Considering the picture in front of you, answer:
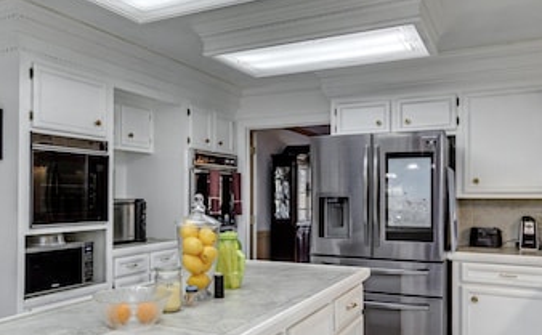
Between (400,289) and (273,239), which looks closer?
(400,289)

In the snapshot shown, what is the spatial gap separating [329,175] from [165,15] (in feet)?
6.48

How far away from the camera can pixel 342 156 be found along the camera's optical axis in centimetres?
382

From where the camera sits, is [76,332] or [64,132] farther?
[64,132]

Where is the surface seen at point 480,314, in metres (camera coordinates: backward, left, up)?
(-3.49, -1.49, -1.06)

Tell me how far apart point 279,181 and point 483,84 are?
3582 millimetres

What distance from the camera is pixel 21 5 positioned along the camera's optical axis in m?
2.88

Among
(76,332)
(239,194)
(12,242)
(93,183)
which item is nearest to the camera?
(76,332)

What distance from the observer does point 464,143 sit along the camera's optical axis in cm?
393

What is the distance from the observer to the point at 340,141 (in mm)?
3848

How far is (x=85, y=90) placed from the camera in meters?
3.33

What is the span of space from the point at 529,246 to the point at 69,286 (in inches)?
134

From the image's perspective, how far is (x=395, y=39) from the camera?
291 cm

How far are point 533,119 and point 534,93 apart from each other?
0.19 metres

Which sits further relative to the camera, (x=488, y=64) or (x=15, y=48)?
(x=488, y=64)

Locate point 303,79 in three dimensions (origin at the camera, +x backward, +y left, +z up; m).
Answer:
(-4.64, -0.29, 0.79)

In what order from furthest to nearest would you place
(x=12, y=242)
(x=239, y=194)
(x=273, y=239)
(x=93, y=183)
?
(x=273, y=239)
(x=239, y=194)
(x=93, y=183)
(x=12, y=242)

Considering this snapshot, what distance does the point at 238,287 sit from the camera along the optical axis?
2.03m

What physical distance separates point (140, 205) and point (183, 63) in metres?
1.23

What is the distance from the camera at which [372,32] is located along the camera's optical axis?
108 inches

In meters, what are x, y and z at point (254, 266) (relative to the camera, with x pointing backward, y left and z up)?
(-2.62, 0.09, -0.54)

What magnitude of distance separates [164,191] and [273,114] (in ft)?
4.44

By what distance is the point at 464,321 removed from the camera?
3529 millimetres
